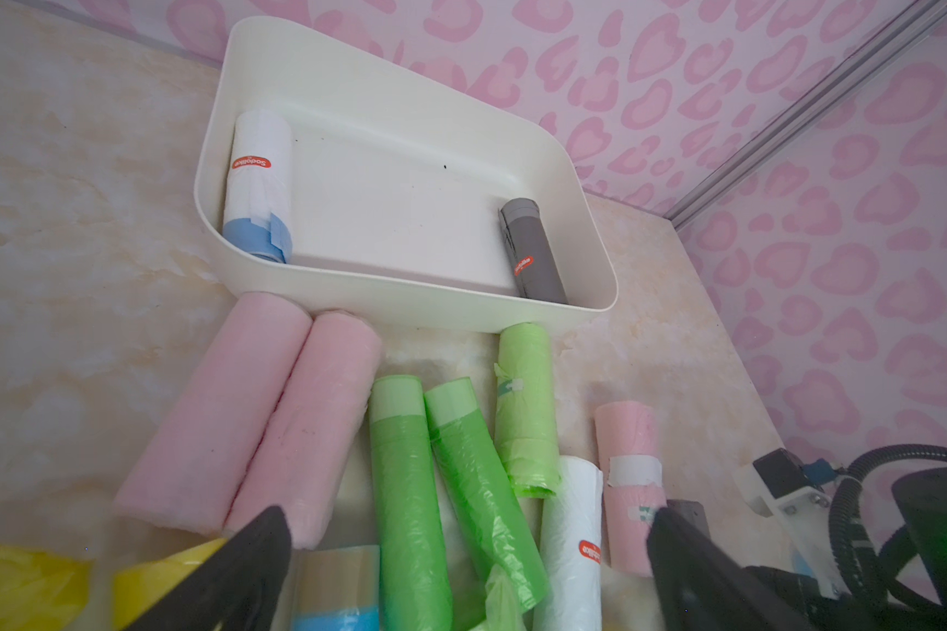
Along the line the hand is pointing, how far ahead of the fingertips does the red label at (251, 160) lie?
23.7 cm.
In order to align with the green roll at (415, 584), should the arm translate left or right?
Left.
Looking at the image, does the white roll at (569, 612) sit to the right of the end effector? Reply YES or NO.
YES.
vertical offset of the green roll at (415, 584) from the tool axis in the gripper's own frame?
Down 13.1 cm.
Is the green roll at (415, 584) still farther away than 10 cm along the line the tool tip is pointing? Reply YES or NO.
NO.
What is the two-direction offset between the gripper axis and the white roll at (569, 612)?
Right 6.5 cm, down 17.7 cm.
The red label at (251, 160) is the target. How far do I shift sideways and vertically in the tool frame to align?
Left 16.4 cm, up 6.2 cm.
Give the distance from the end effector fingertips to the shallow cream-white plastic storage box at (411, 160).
41.0 cm.
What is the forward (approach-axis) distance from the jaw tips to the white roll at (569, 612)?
6.9 cm.
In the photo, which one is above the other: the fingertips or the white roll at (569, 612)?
The fingertips.
